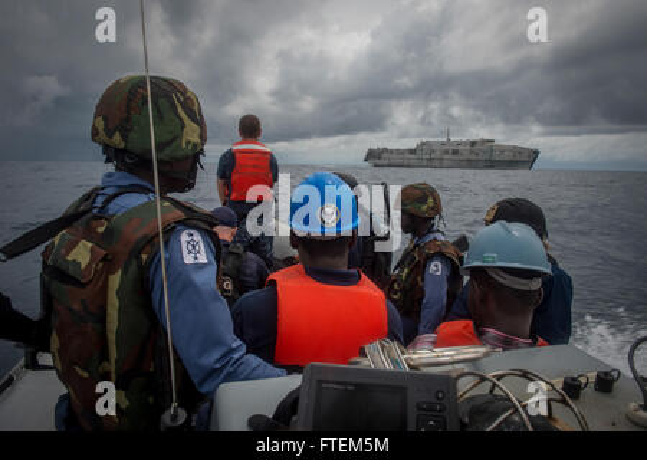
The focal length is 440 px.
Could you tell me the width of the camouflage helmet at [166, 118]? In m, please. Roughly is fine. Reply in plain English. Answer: Approximately 0.29 m.
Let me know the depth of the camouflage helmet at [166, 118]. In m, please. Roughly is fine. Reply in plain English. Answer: I'd say 1.11 m.
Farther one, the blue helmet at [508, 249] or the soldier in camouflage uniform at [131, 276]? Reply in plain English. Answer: The blue helmet is the more distant one.
